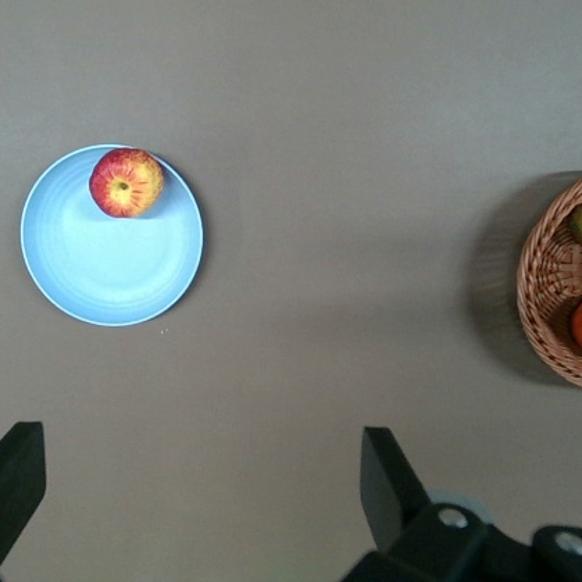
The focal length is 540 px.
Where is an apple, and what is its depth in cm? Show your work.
Location: (127, 179)
Edge pixels: (89, 182), (163, 182)
Size in the image = 163 - 89 = 74 px
Real size ≈ 7.3 cm
Distance from the camera = focal length * real size / size in the image = 540 * 7.3 / 74 = 53.3 cm
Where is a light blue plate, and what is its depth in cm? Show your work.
Location: (109, 270)
Edge pixels: (21, 235), (202, 235)
Size in the image = 202 - 21 = 181 px
Real size ≈ 19.6 cm
Distance from the camera = focal length * real size / size in the image = 540 * 19.6 / 181 = 58.5 cm
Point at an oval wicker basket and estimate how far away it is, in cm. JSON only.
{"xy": [559, 272], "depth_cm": 59.3}
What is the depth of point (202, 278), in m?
0.614
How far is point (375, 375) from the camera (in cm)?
63.0
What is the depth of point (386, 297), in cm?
61.8
